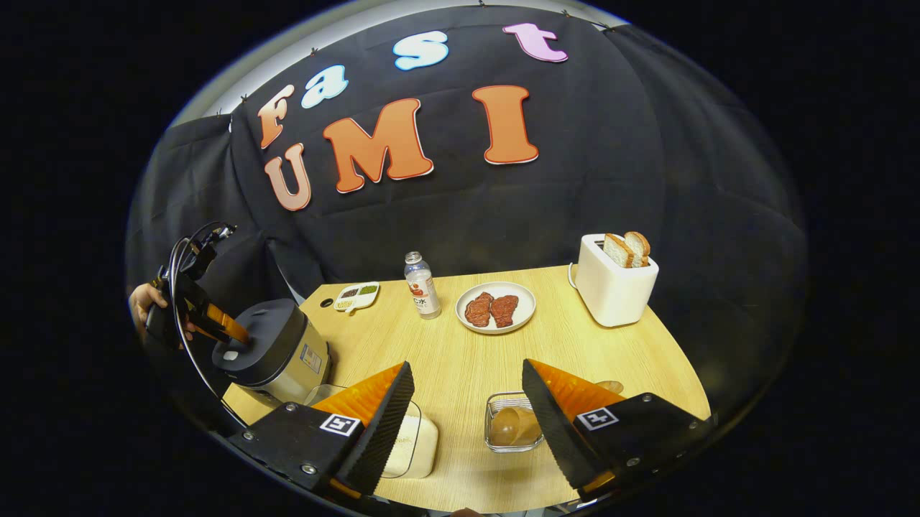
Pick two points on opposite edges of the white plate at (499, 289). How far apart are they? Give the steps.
True span ≈ 20.1 cm
Edges: (456, 308), (535, 308)
Apparent span = 535 − 456 = 79 px
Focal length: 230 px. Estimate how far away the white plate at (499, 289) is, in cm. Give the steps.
Depth = focal length × true span / apparent span = 230 × 20.1 / 79 = 58.5 cm
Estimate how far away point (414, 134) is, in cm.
59.2
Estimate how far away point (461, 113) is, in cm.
54.7
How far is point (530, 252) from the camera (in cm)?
76.2
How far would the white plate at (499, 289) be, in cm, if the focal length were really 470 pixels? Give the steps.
Depth = focal length × true span / apparent span = 470 × 20.1 / 79 = 119.6 cm
